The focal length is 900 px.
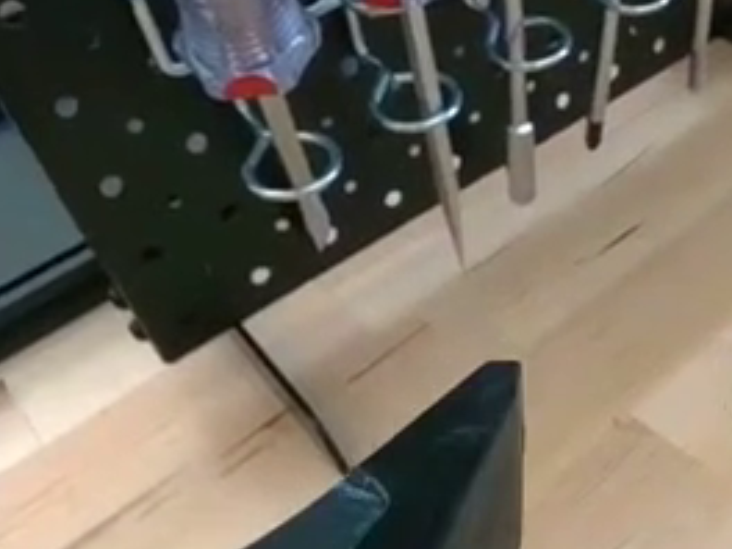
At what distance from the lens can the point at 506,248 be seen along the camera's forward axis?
0.329 meters

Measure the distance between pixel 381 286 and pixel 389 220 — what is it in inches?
1.17

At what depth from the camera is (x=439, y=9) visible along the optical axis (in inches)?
10.83

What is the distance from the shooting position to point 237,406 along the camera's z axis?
0.309 meters

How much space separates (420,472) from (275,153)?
0.199 meters

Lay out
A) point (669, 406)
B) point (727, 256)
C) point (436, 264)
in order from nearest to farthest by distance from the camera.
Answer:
point (669, 406) < point (727, 256) < point (436, 264)

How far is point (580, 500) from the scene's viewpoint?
244mm

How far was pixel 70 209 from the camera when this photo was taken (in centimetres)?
26.4

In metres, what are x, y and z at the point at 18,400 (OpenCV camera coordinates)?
(-0.116, 0.043, 0.341)

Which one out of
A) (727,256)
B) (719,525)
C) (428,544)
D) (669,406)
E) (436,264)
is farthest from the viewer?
(436,264)

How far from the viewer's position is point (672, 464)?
24.3 cm

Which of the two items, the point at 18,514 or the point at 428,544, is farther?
the point at 18,514

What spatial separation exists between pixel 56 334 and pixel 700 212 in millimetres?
242

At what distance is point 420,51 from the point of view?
9.15 inches

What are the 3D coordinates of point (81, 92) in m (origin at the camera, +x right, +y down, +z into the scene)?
(-0.071, -0.047, 0.250)

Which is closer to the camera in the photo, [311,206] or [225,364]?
[311,206]

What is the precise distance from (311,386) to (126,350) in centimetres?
7.8

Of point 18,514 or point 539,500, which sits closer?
point 539,500

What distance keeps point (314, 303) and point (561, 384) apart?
10.1cm

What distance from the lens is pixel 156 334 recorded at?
294 mm

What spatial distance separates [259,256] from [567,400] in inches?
4.20

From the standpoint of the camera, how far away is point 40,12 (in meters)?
0.235

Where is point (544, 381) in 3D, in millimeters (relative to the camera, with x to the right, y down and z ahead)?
(56, 34, 278)
